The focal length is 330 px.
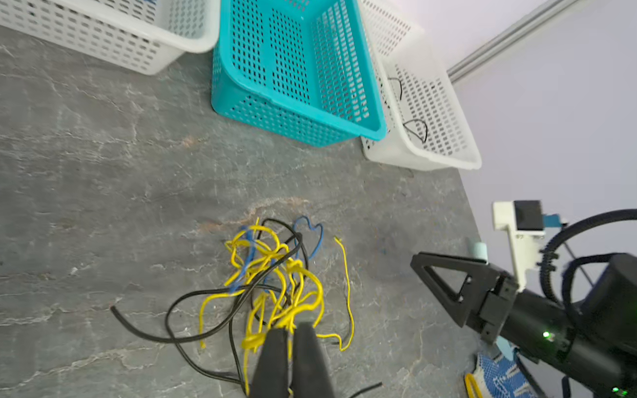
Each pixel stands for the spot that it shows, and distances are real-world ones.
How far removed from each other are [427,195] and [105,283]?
60.1cm

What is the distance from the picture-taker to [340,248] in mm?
494

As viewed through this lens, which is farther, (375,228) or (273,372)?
(375,228)

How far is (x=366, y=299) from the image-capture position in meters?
0.49

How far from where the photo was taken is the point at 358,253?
0.52 meters

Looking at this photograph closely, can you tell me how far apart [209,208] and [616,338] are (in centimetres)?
39.1

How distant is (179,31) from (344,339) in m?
0.41

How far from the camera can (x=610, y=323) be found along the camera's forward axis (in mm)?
324

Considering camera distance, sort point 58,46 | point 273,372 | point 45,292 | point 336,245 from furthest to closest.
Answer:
point 336,245 > point 58,46 > point 45,292 > point 273,372

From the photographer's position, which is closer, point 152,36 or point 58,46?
point 152,36

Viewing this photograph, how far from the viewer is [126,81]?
1.141 feet

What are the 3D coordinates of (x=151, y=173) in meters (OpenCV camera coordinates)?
(-0.182, -0.026, 0.338)

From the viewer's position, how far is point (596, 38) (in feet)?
2.43

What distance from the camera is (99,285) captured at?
0.28m

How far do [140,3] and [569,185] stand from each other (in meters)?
0.87

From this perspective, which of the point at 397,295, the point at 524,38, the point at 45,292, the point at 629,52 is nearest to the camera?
the point at 45,292

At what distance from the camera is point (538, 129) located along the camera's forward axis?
0.81 meters

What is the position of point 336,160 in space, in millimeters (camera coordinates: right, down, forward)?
(27, -63, 555)

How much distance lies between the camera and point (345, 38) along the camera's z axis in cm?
55.4

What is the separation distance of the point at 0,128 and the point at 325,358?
40.2 centimetres

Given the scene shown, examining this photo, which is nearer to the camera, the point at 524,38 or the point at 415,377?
the point at 415,377

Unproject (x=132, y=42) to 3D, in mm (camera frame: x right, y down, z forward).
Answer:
(-187, -147, 298)

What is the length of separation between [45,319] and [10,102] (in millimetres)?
186
